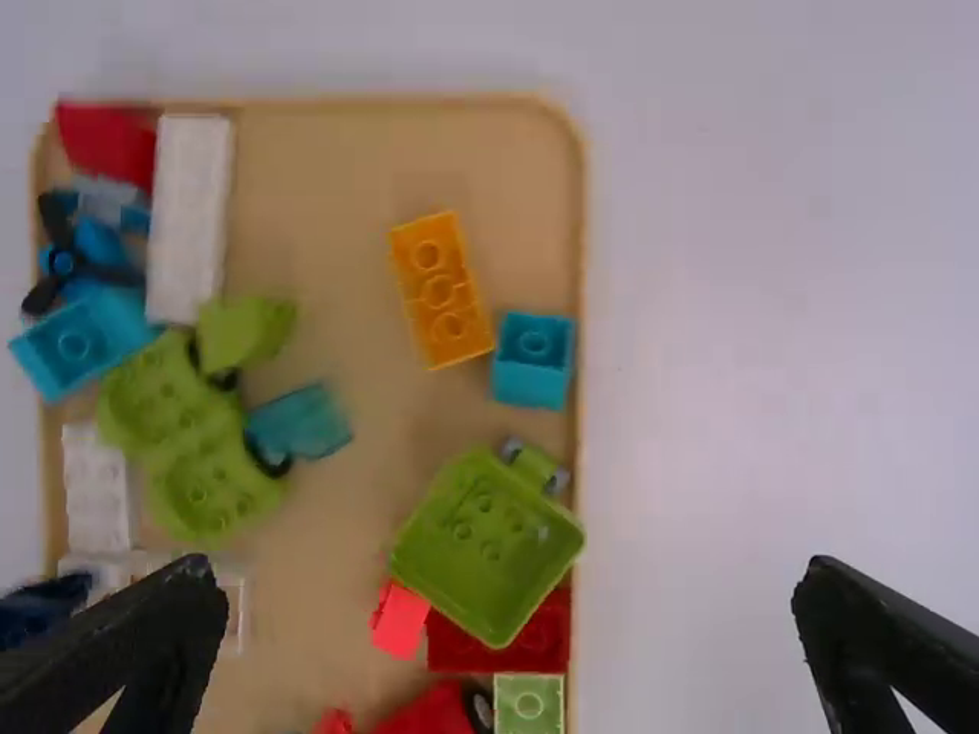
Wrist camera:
### Do I correct left or right to get aligned with the teal block at x=533, y=363?
right

### Within 5 cm, is the end effector aimed at the green tub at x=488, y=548?
no

### Which way is the white block at x=185, y=213 from the hand, and how far along each of the hand's axes in centimetres?
left by 14.8 / up by 1.8 / forward by 21.1

### does the gripper need to shift right to line up with the pale green block at x=530, y=705
yes

### Quick sanity check: is the orange block at x=442, y=291 closer than 50 cm to the end effector tips?
yes

